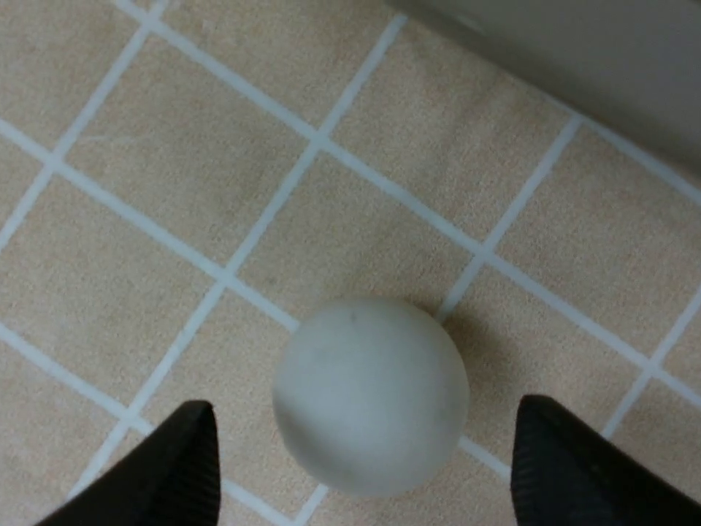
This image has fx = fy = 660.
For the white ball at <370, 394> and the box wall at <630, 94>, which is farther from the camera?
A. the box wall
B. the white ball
B
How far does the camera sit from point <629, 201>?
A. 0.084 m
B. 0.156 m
B
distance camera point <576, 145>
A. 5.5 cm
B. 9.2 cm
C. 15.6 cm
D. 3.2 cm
C
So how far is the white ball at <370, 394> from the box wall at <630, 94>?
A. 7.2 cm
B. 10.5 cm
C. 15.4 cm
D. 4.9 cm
A
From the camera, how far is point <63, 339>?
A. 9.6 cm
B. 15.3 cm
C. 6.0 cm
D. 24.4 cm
B
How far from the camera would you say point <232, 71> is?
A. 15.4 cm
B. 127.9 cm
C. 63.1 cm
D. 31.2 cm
A
